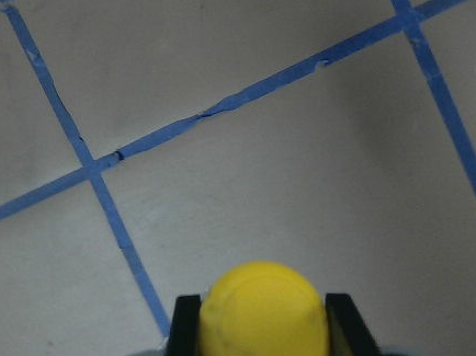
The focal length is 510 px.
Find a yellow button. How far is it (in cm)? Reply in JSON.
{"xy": [264, 344], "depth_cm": 13.8}
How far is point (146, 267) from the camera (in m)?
0.379
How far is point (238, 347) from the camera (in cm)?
13.7
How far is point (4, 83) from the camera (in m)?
0.372
